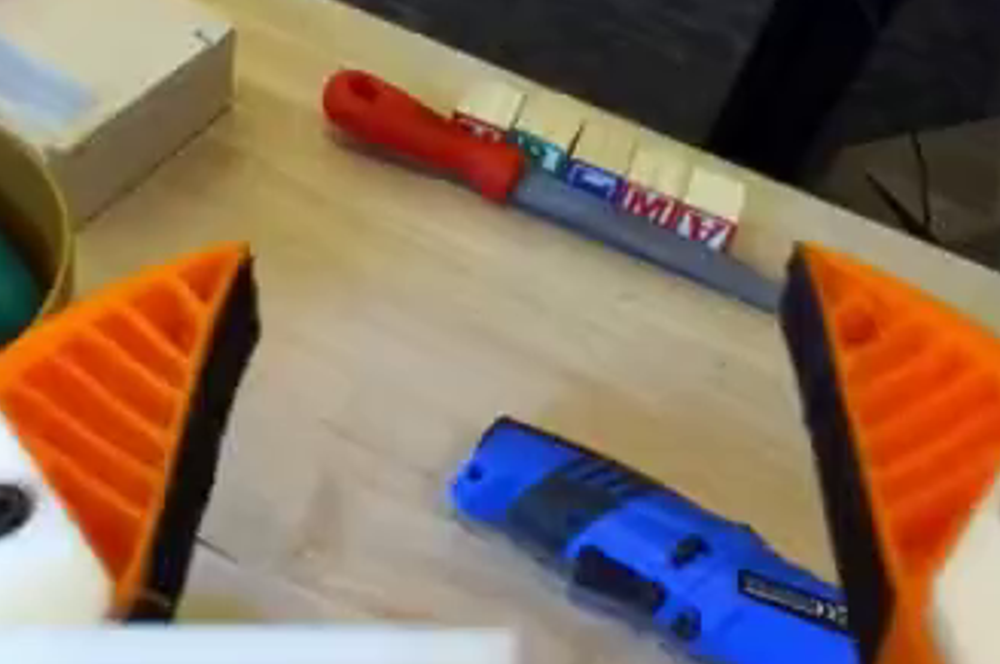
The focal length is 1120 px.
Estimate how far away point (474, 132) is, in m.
0.56
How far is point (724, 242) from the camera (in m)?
0.55
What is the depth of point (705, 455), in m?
0.49
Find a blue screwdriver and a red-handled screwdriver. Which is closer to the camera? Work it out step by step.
Blue screwdriver: pixel (681, 568), depth ≈ 40.8 cm
Red-handled screwdriver: pixel (425, 135), depth ≈ 54.5 cm
Compare the depths: 40.8 < 54.5
Answer: blue screwdriver
